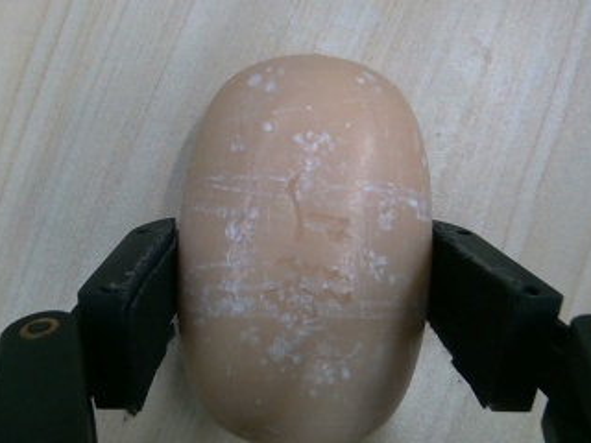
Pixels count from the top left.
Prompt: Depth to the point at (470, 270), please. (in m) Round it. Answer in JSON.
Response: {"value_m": 0.08}

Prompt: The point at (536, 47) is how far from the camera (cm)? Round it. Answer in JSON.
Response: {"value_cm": 12}

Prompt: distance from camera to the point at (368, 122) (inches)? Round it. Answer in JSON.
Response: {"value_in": 3}

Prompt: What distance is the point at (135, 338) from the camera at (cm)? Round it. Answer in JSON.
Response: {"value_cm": 6}

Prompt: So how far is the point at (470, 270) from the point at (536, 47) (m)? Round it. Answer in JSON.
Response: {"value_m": 0.08}

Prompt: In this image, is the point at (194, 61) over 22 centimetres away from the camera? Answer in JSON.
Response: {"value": false}

